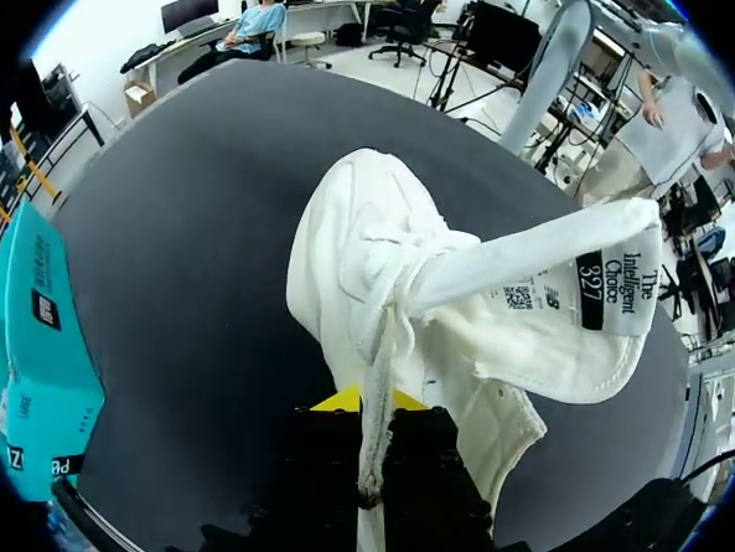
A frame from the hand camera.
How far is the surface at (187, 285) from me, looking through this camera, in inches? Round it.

It's roughly 9 in from the lens.

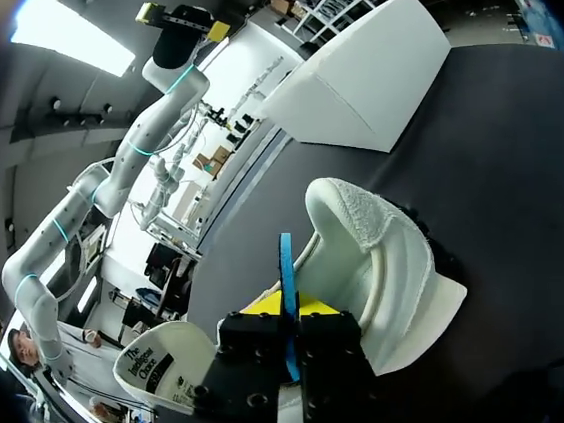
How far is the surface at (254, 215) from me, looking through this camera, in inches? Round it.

It's roughly 22 in from the lens.

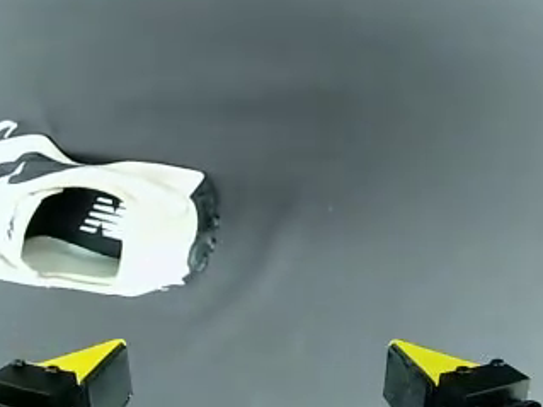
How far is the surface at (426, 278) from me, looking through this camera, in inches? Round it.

It's roughly 11 in from the lens.

